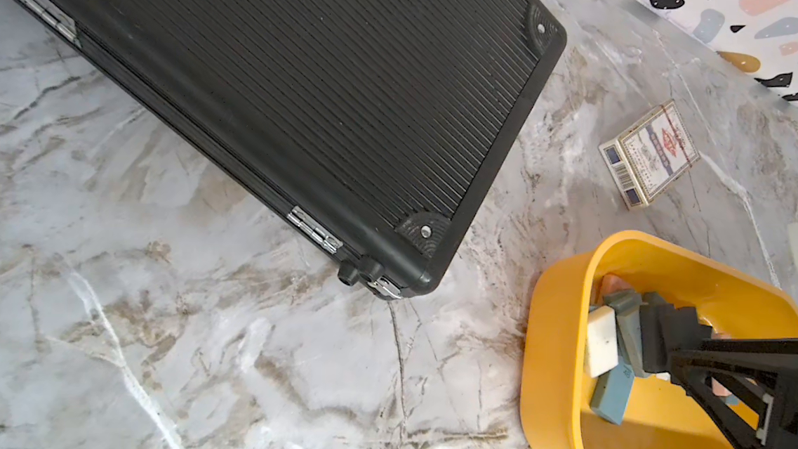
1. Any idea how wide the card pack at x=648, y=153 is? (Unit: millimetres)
56 mm
